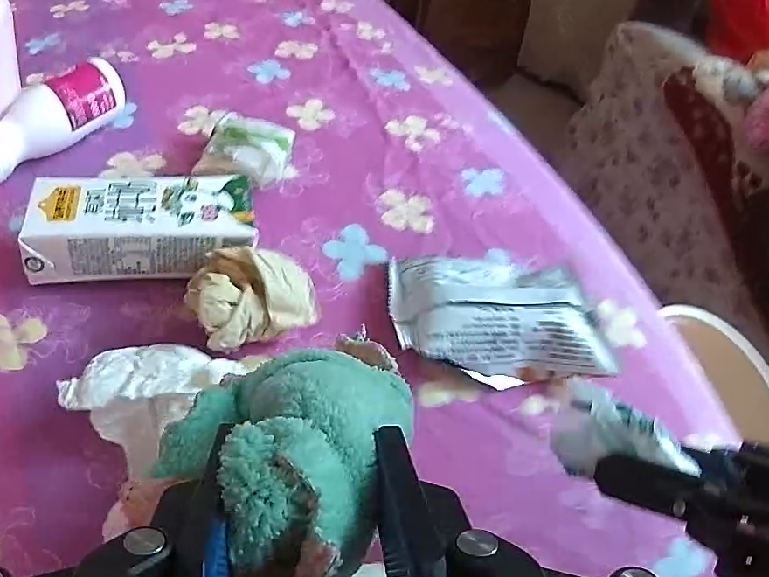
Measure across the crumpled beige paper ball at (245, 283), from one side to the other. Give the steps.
Real size ≈ 4.5 cm
Edges: (233, 247), (265, 340)
Apparent size = √((265 − 233)² + (340 − 247)²) = 98 px
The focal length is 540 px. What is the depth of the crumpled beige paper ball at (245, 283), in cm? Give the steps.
Distance from the camera = focal length × real size / apparent size = 540 × 4.5 / 98 = 24.8 cm
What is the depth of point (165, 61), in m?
0.420
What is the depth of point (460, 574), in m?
0.073
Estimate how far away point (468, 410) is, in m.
0.258
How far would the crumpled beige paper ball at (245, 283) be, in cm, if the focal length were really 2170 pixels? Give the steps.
Distance from the camera = focal length × real size / apparent size = 2170 × 4.5 / 98 = 99.6 cm
